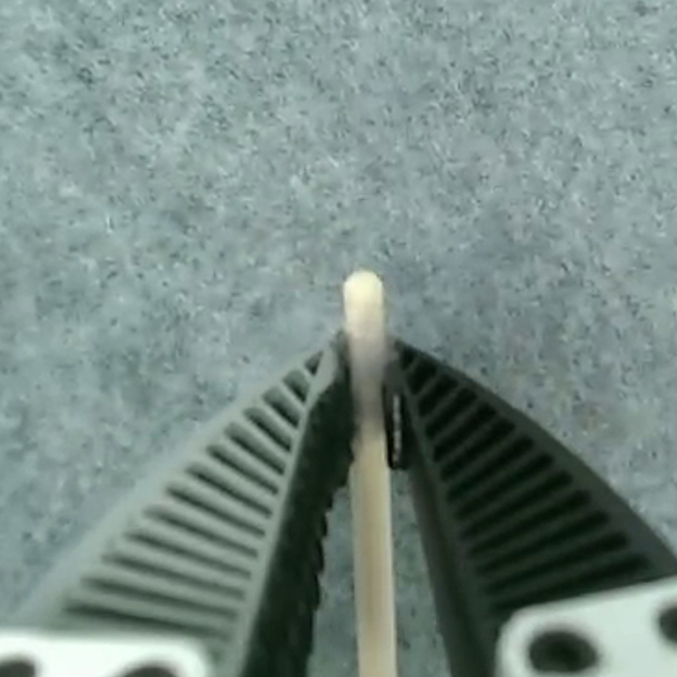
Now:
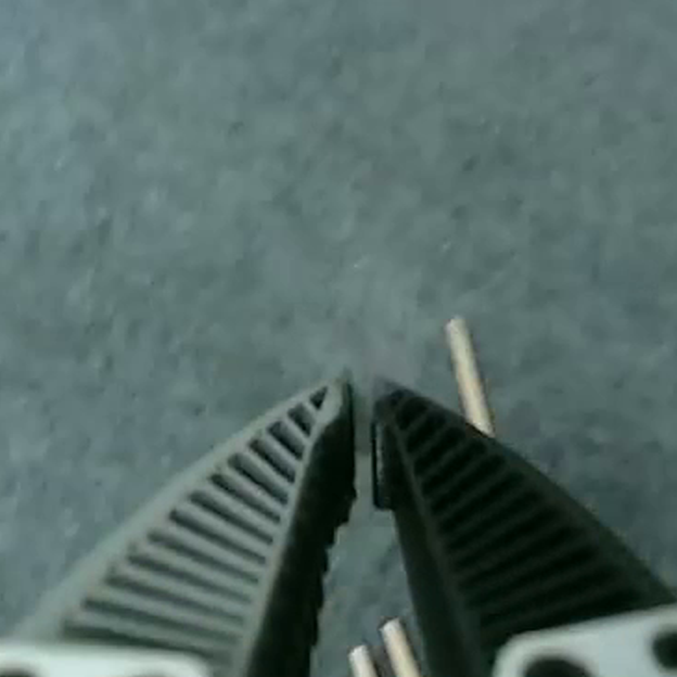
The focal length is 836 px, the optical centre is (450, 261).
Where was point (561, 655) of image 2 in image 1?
on the gripper
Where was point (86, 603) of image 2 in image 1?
on the gripper
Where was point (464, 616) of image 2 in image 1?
on the gripper
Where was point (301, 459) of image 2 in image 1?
on the gripper
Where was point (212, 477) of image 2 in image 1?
on the gripper
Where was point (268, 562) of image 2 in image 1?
on the gripper
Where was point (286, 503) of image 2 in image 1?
on the gripper
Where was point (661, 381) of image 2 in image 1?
hidden
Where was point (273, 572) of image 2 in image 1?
on the gripper
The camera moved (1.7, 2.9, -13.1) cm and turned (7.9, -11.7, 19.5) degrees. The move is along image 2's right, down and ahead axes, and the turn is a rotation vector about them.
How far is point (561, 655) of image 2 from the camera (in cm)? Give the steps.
Match in image 1: it moves with the camera, so can't triangulate
Estimated depth ~ 7.3 cm
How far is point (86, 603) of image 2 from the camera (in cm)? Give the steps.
Match in image 1: it moves with the camera, so can't triangulate
Estimated depth ~ 8.1 cm
